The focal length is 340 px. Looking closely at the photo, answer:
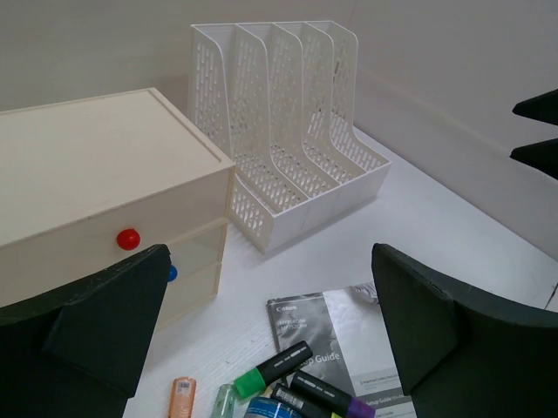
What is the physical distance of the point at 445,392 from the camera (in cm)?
8.4

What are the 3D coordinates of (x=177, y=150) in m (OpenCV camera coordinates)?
(-0.103, -0.063, 0.335)

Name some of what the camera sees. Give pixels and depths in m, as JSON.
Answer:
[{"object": "booklet", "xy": [349, 340], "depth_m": 0.489}]

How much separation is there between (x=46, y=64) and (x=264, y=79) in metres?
0.318

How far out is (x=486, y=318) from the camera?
2.63 inches

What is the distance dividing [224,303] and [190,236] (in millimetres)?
170

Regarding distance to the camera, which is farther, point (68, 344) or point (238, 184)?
point (238, 184)

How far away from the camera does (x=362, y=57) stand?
0.881m

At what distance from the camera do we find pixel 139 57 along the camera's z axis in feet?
1.867

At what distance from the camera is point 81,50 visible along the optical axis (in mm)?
505

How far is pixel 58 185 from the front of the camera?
0.896ft

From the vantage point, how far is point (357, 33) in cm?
86.6

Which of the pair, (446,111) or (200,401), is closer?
(200,401)

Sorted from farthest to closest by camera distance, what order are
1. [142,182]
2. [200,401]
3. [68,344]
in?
[200,401], [142,182], [68,344]

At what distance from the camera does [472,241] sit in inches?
27.83

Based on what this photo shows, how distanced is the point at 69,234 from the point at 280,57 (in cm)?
49.2

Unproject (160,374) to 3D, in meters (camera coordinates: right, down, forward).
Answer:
(-0.146, 0.194, 0.409)

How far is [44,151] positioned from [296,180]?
0.491m
